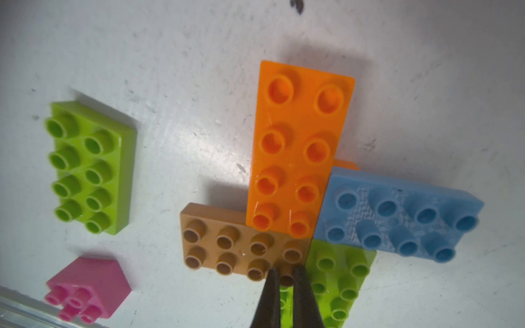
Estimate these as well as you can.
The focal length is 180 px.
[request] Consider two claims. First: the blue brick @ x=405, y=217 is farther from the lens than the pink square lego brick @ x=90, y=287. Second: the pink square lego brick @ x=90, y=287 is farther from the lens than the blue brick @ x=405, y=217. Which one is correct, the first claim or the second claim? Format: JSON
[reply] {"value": "the second claim"}
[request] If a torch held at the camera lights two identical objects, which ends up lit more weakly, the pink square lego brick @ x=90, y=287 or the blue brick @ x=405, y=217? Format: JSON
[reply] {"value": "the pink square lego brick"}
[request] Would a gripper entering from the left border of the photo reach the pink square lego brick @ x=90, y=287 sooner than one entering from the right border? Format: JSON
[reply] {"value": "yes"}
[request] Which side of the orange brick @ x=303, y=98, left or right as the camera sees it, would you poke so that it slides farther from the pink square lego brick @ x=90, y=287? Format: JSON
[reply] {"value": "left"}
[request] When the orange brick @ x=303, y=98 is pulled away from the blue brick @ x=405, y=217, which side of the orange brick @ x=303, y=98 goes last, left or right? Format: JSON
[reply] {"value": "right"}
